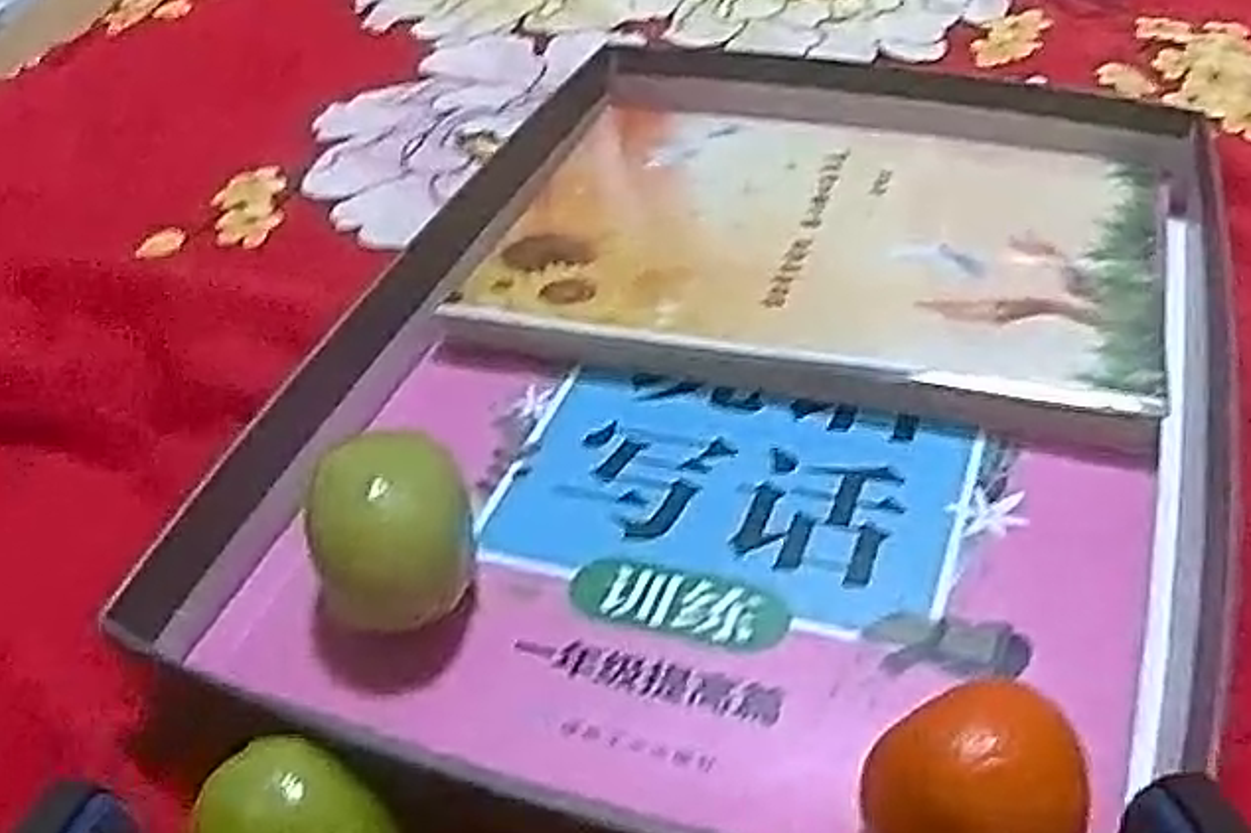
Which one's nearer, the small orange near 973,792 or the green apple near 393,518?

the small orange

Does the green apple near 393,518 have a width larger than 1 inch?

yes

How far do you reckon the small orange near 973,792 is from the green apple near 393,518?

0.13 meters

